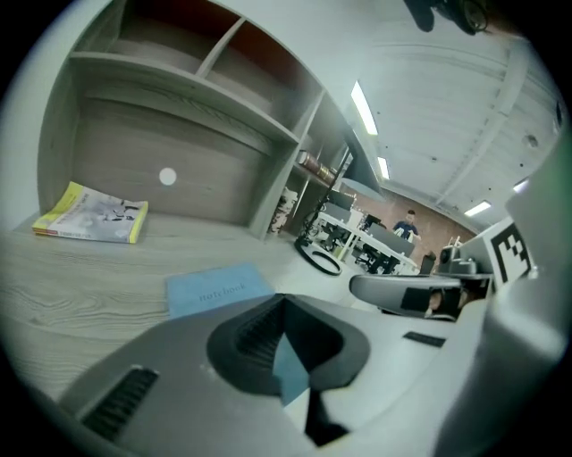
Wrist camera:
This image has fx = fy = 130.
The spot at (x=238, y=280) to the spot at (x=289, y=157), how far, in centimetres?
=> 36.2 centimetres.
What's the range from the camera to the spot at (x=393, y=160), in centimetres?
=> 293.5 centimetres.
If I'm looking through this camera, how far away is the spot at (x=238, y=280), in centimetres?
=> 23.6 centimetres.
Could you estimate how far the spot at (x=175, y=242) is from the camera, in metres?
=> 0.249 metres.
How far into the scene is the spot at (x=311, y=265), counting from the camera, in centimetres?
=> 42.2 centimetres.
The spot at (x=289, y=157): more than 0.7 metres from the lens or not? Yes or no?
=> No.
